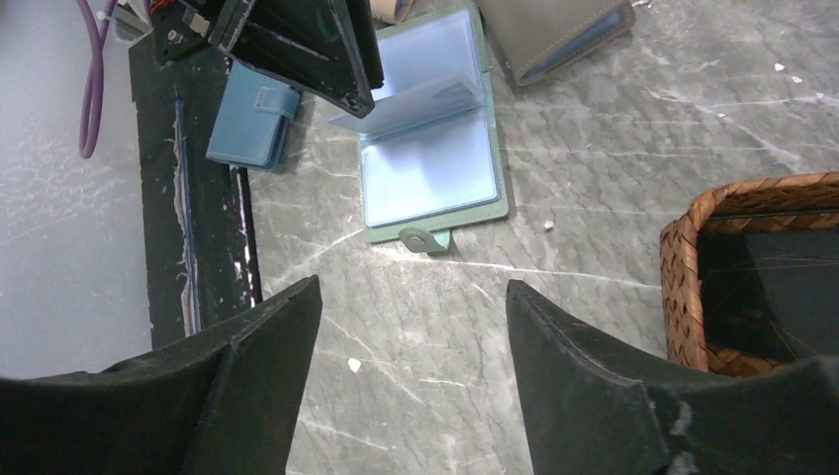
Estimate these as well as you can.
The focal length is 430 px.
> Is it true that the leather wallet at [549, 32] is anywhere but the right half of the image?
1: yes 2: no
2
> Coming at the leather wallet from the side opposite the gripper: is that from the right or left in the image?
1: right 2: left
1
